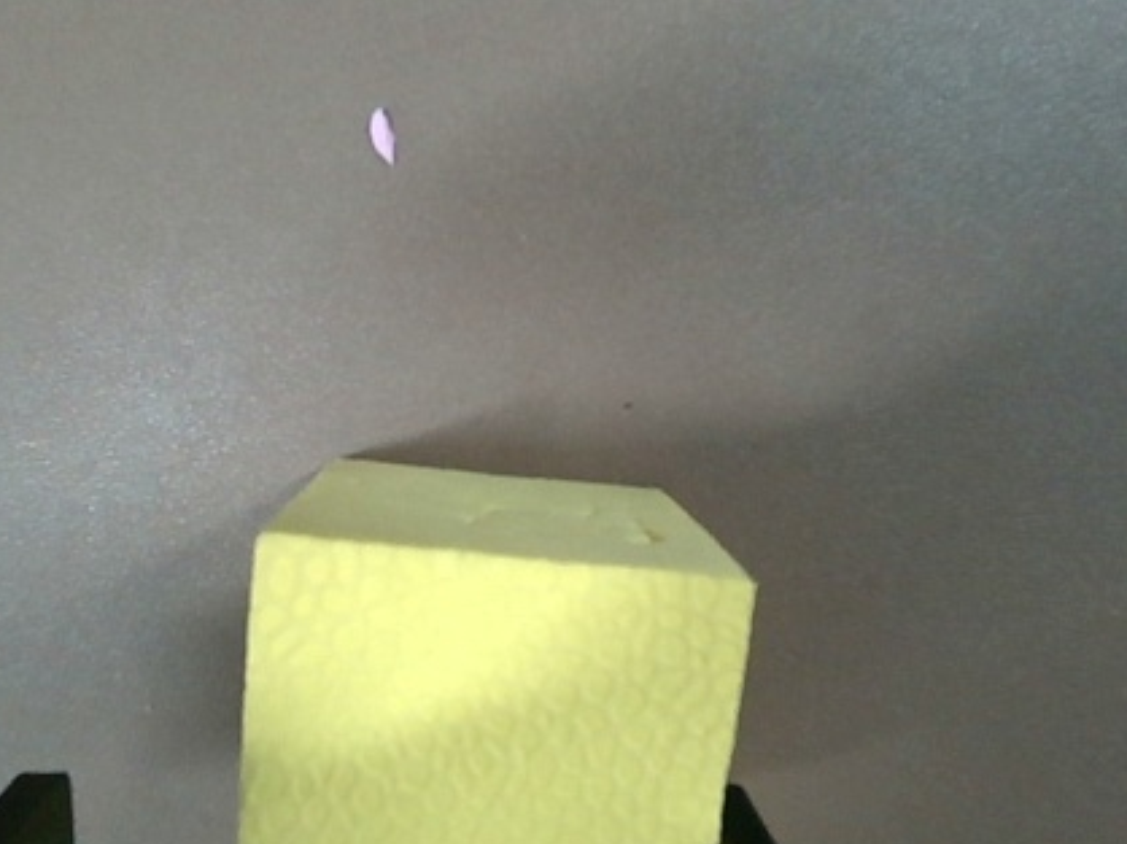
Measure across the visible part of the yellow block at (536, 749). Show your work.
Actual size ≈ 5.9 cm
Opposite edges: (245, 717), (727, 771)
Size in pixels = √((727 − 245)² + (771 − 717)²) = 485 px
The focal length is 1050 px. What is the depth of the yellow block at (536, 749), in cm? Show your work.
Distance from the camera = focal length × actual size ÷ size in pixels = 1050 × 5.9 ÷ 485 = 12.8 cm
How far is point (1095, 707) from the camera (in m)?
0.185
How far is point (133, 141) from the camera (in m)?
0.183
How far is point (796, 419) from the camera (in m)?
0.181
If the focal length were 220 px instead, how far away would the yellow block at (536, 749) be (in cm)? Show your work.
Distance from the camera = focal length × actual size ÷ size in pixels = 220 × 5.9 ÷ 485 = 2.7 cm
